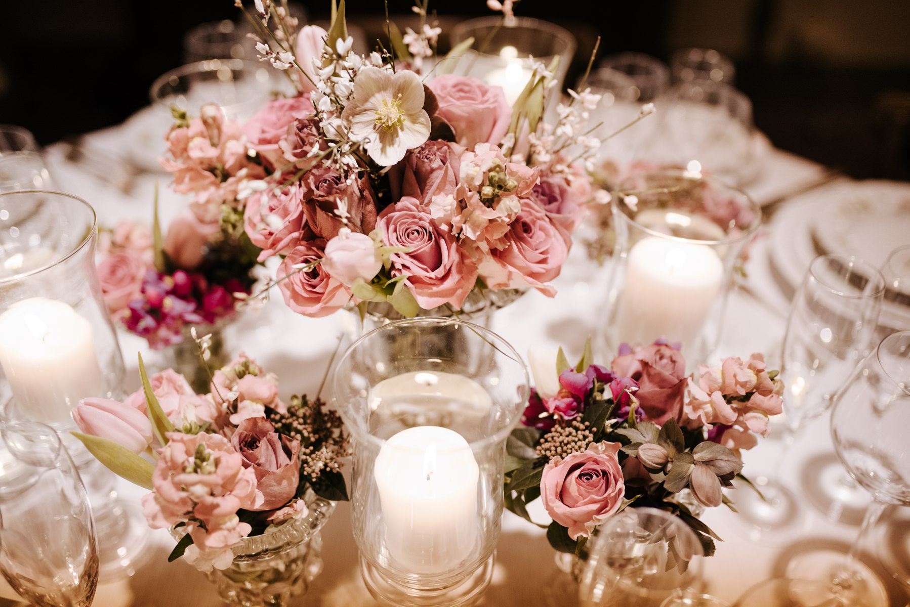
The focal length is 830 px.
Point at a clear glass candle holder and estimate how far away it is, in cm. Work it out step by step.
Location: (675, 259)
Endpoints: (650, 343), (697, 174)
Size in pixels = sqrt((697 - 650)^2 + (343 - 174)^2) = 175 px
Real size: about 14.2 cm
Distance = focal length * real size / size in pixels = 830 * 14.2 / 175 = 67.3 cm
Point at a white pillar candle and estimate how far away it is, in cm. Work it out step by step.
Location: (427, 499)
Endpoints: (422, 426), (435, 571)
Size in pixels = sqrt((435 - 422)^2 + (571 - 426)^2) = 146 px
Real size: about 8.5 cm
Distance = focal length * real size / size in pixels = 830 * 8.5 / 146 = 48.3 cm
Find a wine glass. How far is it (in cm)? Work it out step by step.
Location: (815, 366)
Endpoints: (757, 533), (853, 258)
Size in pixels = sqrt((853 - 757)^2 + (533 - 258)^2) = 291 px
Real size: about 21.3 cm
Distance = focal length * real size / size in pixels = 830 * 21.3 / 291 = 60.8 cm
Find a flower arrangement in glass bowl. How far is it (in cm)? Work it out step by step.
Location: (636, 439)
Endpoints: (505, 471), (781, 398)
Size in pixels = sqrt((781 - 505)^2 + (471 - 398)^2) = 285 px
Real size: about 17.4 cm
Distance = focal length * real size / size in pixels = 830 * 17.4 / 285 = 50.7 cm
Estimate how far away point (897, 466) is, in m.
0.52
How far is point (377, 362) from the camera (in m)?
0.51
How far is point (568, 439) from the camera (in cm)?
50.1
